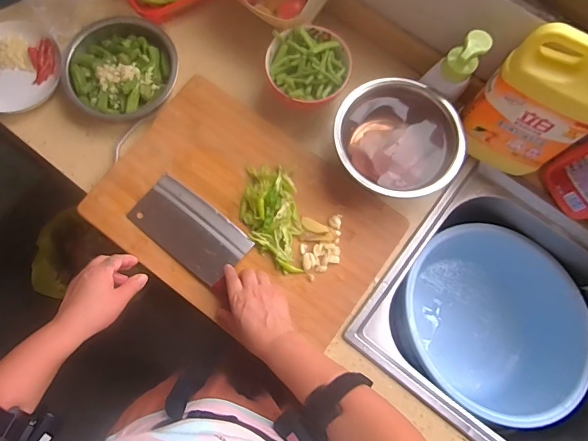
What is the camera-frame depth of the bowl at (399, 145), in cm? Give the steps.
Edge pixels: (333, 140), (465, 140)
True size across the view ≈ 20.4 cm
Size in the image = 465 - 333 = 132 px
Focal length ≈ 410 px
Depth = focal length * true size / size in the image = 410 * 20.4 / 132 = 63.4 cm
